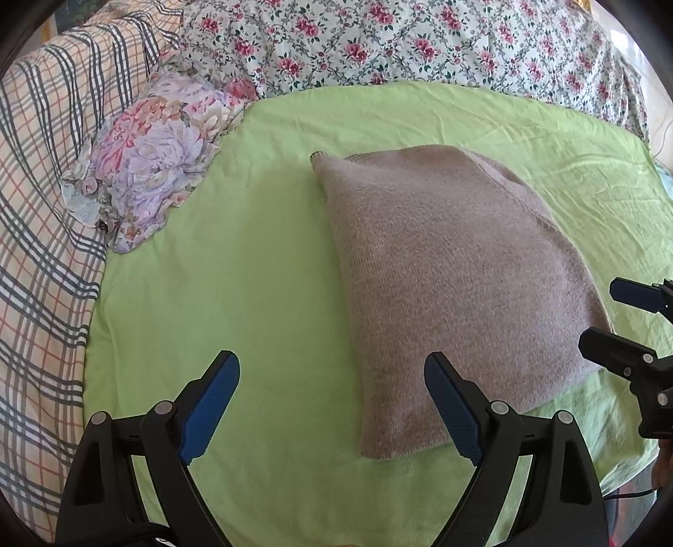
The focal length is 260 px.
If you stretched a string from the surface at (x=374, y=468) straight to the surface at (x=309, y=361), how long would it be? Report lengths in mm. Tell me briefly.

Close to 98 mm.

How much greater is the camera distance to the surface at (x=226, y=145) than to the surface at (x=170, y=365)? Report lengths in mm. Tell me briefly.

Just about 220 mm.

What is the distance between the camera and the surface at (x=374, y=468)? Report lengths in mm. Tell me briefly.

Approximately 146 mm.

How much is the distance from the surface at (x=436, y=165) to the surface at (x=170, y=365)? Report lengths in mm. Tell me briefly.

roughly 354 mm

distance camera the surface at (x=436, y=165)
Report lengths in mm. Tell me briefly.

254 mm or so.

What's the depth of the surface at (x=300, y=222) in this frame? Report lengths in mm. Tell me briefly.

Roughly 300 mm from the viewpoint.

